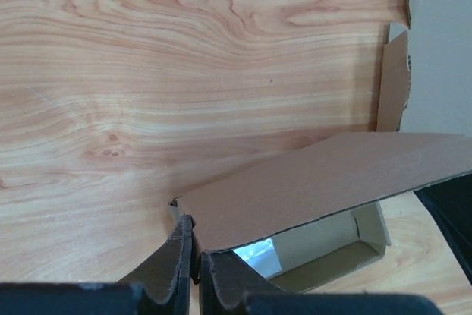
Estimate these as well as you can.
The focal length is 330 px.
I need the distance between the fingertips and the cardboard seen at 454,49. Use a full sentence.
The Euclidean distance from the gripper fingertips to the cardboard seen at 454,49 is 28.2 centimetres.
